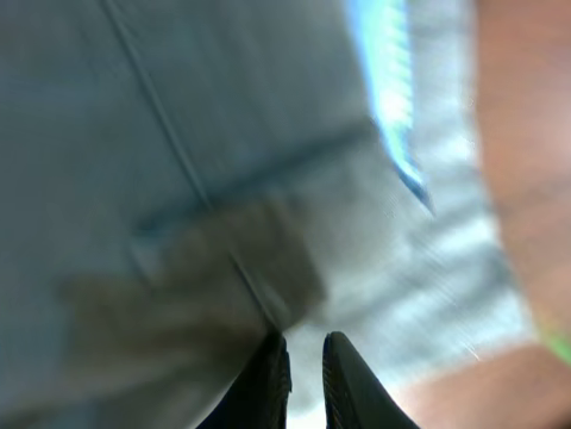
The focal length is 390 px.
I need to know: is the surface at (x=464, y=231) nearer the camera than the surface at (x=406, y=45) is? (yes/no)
No
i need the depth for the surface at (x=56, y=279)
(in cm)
8.9 cm
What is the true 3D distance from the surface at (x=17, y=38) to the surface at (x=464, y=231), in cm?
11.9 cm
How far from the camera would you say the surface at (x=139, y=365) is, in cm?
10.3 cm
